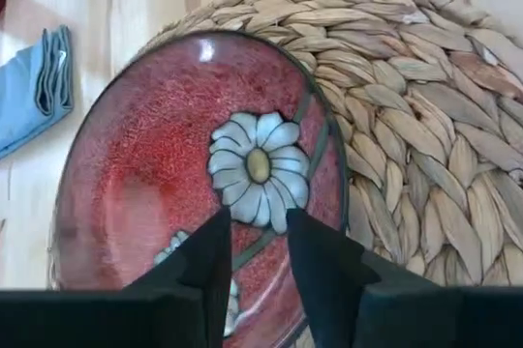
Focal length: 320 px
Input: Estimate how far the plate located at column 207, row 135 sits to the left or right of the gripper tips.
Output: 0.024 m left
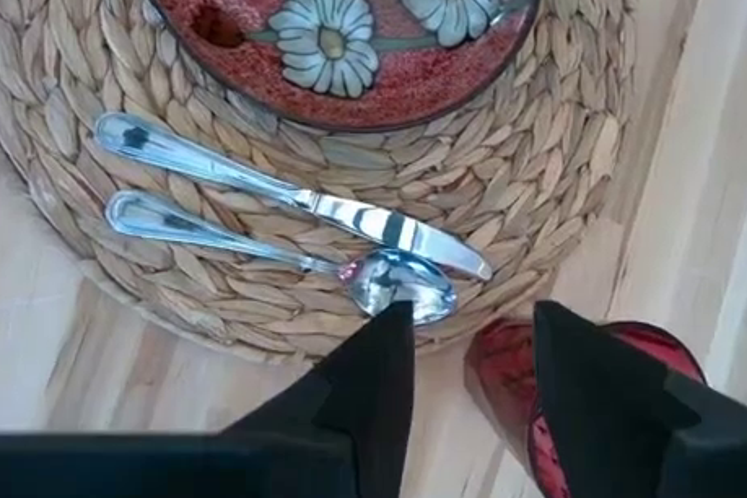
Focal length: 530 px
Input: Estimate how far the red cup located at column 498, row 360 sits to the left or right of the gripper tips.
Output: 0.025 m right
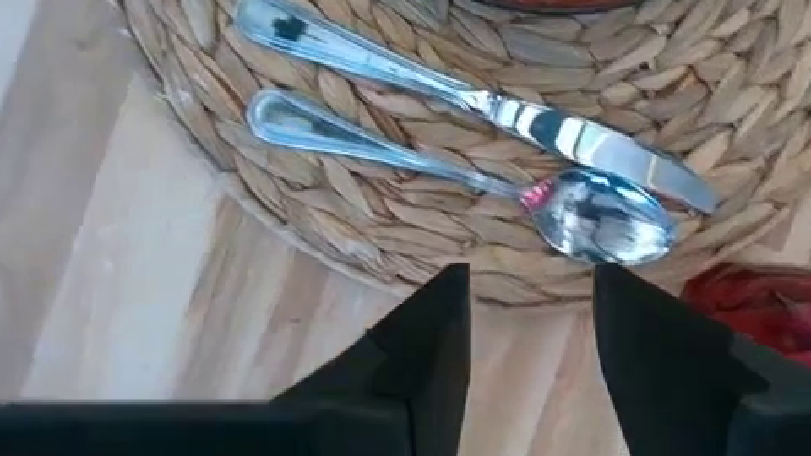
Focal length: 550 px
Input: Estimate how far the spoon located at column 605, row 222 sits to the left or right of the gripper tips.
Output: 0.036 m right
